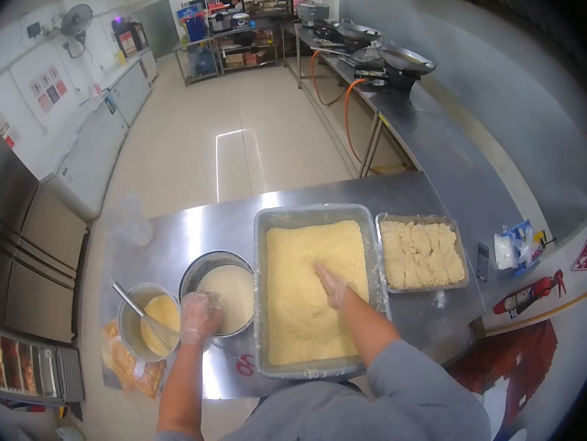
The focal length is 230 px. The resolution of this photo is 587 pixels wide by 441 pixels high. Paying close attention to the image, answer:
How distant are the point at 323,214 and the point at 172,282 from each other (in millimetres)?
586

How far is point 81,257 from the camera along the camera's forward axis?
147.3 cm

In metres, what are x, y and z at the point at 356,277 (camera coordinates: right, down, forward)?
(0.183, 0.162, 0.624)

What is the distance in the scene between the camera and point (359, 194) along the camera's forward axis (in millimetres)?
907

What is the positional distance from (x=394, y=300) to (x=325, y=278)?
0.254 metres

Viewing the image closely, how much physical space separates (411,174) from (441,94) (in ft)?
2.807

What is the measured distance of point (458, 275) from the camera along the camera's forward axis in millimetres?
661

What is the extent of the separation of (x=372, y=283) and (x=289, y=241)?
280 millimetres

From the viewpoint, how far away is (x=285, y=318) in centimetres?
57.3

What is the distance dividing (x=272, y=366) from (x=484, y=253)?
965 millimetres

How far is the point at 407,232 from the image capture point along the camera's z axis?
75.8cm

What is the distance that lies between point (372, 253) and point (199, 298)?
0.481 m

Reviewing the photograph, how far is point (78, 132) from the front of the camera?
1.589 meters

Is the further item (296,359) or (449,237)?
(449,237)

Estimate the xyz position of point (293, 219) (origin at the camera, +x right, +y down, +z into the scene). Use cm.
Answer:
(0.0, -0.2, 67.2)

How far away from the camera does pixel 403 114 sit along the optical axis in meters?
1.465

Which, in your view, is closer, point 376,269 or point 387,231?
point 376,269

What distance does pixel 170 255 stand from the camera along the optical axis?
787 mm

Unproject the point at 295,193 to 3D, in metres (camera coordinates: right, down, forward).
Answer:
(0.011, -0.127, 1.059)

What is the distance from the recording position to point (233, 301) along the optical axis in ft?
2.159
